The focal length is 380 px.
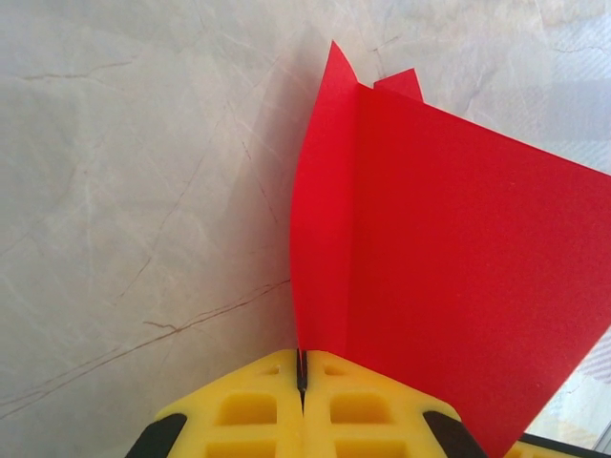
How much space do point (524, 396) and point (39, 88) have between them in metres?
0.14

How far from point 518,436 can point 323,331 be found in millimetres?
70

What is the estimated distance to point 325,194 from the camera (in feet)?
0.33

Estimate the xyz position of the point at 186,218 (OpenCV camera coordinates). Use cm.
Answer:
(-2.4, -0.3, 8.0)

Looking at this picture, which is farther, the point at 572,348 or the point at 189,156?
the point at 572,348

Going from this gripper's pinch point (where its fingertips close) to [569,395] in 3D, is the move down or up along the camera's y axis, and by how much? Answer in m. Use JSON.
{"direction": "down", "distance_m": 0.108}

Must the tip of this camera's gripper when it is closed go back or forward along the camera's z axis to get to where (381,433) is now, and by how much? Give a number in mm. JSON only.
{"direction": "back", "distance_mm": 36}

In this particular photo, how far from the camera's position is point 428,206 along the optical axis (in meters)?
0.10

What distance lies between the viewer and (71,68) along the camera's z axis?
0.207 ft

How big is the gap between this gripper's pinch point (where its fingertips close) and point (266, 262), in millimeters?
29

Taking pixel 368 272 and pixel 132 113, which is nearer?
pixel 132 113

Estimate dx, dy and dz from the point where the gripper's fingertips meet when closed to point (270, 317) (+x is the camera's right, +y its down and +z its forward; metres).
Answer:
(-0.009, -0.012, 0.006)

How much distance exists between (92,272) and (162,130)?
0.03 m

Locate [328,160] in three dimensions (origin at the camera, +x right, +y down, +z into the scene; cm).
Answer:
(0.8, -1.9, 10.1)

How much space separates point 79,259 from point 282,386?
45mm

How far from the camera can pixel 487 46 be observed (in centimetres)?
14.6

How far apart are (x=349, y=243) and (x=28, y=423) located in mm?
84

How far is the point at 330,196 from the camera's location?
0.10 meters

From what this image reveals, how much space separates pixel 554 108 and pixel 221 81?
19.7 centimetres

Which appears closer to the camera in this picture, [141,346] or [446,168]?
[141,346]

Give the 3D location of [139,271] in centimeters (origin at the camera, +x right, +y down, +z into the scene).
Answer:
(-3.2, 0.8, 7.6)

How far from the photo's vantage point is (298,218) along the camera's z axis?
3.86 inches

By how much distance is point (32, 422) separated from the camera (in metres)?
0.07

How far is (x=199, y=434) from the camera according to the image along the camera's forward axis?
0.06 m

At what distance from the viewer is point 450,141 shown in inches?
4.02
